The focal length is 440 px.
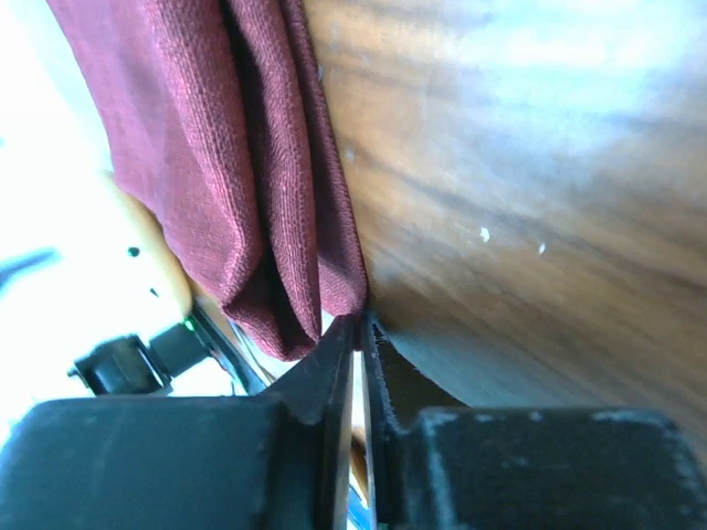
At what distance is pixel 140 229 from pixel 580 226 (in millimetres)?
425

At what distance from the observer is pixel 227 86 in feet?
0.328

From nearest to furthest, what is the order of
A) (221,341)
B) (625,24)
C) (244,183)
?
(625,24), (244,183), (221,341)

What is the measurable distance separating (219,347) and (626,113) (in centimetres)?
50.8

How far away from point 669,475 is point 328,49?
0.091 metres

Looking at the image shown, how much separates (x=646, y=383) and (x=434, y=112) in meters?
0.060

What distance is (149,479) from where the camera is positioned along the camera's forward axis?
0.100 ft

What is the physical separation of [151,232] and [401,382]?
39.9 centimetres

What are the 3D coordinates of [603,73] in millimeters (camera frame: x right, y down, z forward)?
(30, -25, 53)

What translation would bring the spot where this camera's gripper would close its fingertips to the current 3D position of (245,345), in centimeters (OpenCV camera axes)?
(-10.2, 4.7, 23.7)

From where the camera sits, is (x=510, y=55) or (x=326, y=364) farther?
(x=326, y=364)

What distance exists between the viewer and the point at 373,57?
0.083m

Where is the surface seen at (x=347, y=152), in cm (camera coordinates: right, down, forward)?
(-0.4, -2.9, 10.7)

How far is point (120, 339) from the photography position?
0.509 metres

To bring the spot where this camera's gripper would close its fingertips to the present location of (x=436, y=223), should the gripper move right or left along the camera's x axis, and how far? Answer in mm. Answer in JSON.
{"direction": "right", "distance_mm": 18}

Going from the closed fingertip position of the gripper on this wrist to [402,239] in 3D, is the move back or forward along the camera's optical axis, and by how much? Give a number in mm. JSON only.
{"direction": "back", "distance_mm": 42}

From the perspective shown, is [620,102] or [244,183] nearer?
[620,102]

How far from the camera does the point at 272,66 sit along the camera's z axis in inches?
3.74

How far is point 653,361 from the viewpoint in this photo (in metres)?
0.070

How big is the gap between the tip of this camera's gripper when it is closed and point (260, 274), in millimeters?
37

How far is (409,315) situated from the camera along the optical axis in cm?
12.6

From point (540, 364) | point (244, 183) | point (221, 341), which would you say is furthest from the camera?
point (221, 341)

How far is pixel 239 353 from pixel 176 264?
119 mm

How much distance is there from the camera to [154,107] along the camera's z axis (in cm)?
18.2

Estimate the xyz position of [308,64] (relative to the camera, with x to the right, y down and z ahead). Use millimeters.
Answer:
(-12, -46, 96)

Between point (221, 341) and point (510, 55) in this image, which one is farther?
point (221, 341)

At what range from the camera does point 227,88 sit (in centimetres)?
10.0
